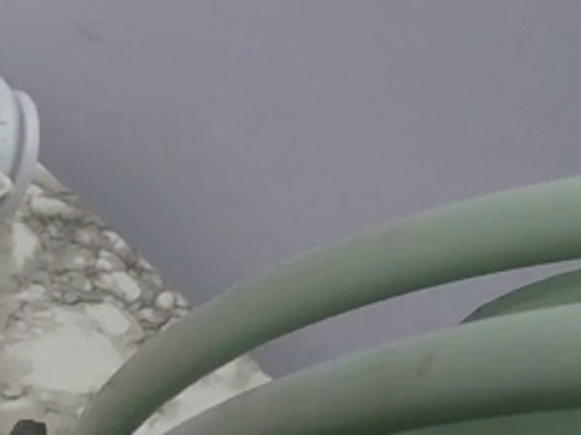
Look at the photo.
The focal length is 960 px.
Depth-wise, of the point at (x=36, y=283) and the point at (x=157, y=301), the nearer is the point at (x=36, y=283).
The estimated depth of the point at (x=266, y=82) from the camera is 60.0 centimeters.
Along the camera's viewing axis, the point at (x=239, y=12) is 59.3 centimeters out.
